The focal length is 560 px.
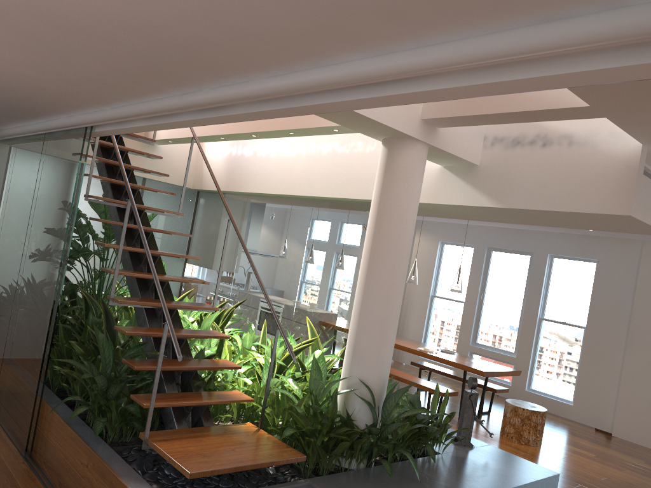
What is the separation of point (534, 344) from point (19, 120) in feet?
24.6

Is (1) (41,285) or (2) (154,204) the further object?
(2) (154,204)

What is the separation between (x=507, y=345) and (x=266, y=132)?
231 inches

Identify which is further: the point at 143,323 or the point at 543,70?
the point at 143,323

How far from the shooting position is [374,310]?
3757 millimetres

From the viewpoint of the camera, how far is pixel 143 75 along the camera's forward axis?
2.50m

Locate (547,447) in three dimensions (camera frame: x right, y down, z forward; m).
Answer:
(2.53, 2.31, 6.42)

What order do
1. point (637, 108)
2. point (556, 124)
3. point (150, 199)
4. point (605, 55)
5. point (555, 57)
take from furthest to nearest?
point (150, 199)
point (556, 124)
point (637, 108)
point (555, 57)
point (605, 55)

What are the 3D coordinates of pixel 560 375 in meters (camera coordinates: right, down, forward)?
(3.49, 1.95, 8.37)

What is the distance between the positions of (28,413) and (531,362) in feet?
23.3

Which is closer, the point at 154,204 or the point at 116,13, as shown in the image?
the point at 116,13

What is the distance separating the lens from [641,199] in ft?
12.7

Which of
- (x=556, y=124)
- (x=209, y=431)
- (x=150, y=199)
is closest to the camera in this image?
(x=209, y=431)

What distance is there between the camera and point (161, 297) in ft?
10.5

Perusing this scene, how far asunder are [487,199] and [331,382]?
5.76 ft

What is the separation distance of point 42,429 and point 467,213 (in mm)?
3585

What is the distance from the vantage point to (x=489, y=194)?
4152 mm

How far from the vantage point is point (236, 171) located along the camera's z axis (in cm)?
670

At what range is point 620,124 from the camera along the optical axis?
313cm

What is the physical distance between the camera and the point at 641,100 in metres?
2.72

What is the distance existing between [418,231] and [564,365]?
11.5 ft

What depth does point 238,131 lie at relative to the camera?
537 cm

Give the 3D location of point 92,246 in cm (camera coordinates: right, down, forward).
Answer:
(-278, 3, 672)
